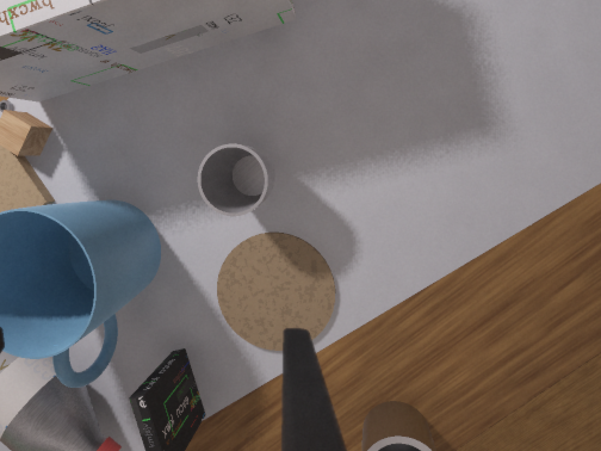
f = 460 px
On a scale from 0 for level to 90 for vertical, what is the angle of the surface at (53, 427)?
44 degrees

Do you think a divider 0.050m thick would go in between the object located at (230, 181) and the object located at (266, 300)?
no

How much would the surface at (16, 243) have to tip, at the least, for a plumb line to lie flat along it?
3 degrees

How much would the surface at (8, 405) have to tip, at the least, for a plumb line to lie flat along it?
66 degrees

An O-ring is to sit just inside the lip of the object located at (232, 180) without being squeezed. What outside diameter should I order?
0.043m

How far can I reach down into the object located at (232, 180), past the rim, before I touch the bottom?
0.056m

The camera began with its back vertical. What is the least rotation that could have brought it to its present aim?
78 degrees

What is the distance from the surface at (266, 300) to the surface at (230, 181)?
0.096m

